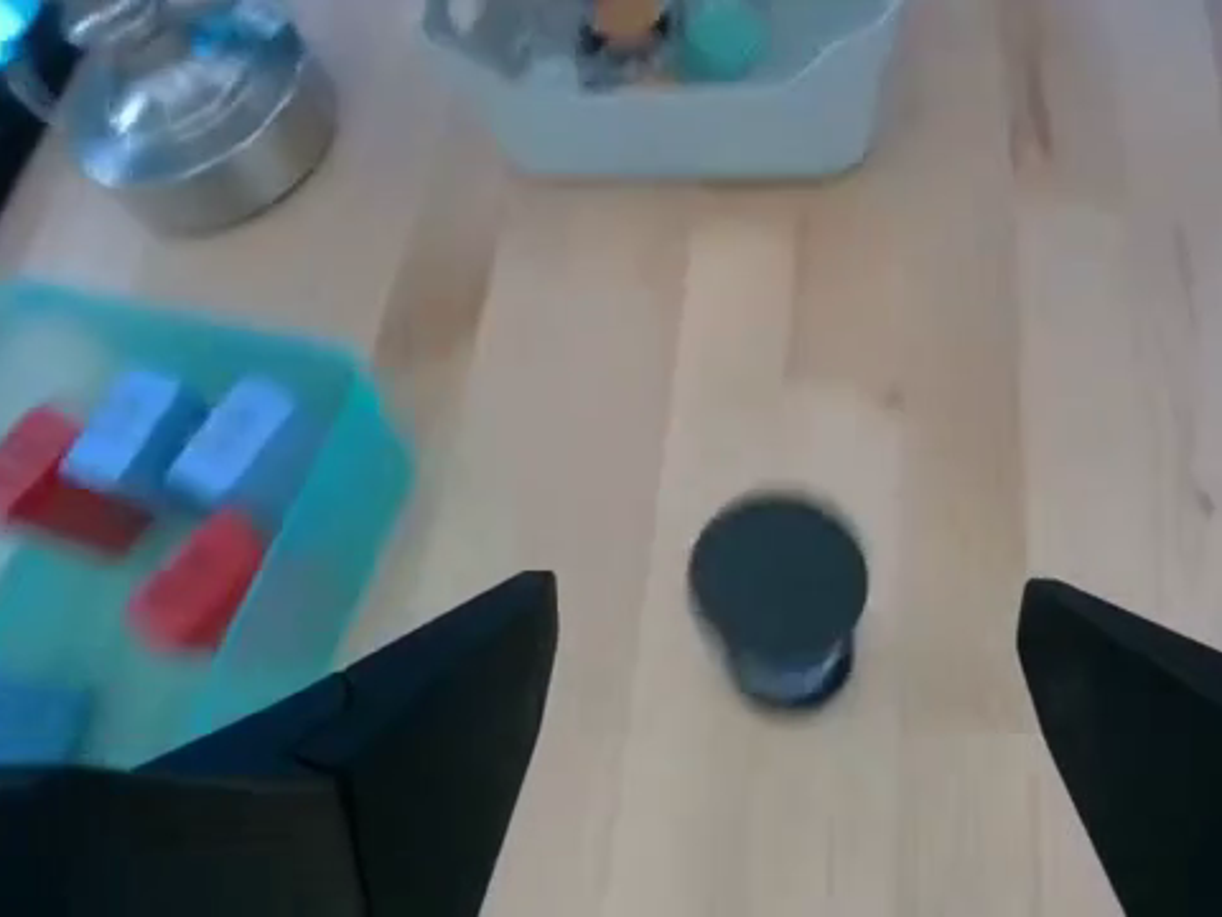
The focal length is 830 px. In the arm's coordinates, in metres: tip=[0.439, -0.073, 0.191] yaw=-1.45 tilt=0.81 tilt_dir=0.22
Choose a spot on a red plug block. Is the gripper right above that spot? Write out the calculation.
Red plug block: at (19, 495)
Spot straight below the gripper: (797, 773)
Error right in the image ≈ -0.278 m
Error up in the image ≈ 0.092 m
Image right, in the arm's axes = (cos(yaw), sin(yaw)) = (cos(-1.45), sin(-1.45)) = (0.121, -0.993)
Image up, in the arm's axes = (-sin(yaw), cos(yaw)) = (0.993, 0.121)
Move = error right × image right + error up × image up = -0.278 × (0.121, -0.993) + 0.092 × (0.993, 0.121) = (0.058, 0.287) m
Target = tip + move = (0.439, -0.073) + (0.058, 0.287) = (0.497, 0.214) m
Length of the move = √(0.058² + 0.287²) = 0.293 m
Lined up (within 0.02 m)? 0.293 ≥ 0.02, so no
